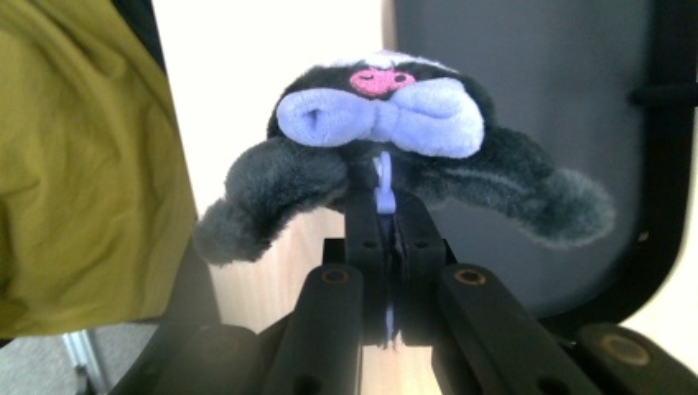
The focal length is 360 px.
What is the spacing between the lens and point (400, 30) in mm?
219

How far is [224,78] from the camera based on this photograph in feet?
0.783

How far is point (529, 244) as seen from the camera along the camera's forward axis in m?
0.245

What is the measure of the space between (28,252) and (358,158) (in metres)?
0.340

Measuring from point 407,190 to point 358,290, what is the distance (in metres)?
0.059

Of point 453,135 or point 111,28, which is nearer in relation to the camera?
point 453,135

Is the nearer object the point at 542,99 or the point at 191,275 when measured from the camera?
the point at 542,99

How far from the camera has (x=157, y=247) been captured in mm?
332

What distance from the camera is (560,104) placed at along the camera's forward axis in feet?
0.724

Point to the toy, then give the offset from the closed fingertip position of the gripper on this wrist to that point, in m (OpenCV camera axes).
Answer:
(379, 116), offset (-0.001, -0.026, -0.025)

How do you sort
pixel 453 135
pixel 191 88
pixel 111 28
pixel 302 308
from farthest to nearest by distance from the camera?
pixel 111 28 > pixel 191 88 > pixel 453 135 > pixel 302 308

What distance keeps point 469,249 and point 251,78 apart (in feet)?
0.622

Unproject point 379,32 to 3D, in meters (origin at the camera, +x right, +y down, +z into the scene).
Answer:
(0.019, -0.103, 0.222)

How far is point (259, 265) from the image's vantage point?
0.272 metres

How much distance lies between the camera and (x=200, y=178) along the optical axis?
25.8 cm

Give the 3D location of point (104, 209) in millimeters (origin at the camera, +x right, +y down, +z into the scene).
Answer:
(-211, 11, 308)

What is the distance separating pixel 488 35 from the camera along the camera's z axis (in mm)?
216

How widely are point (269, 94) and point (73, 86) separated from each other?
171mm
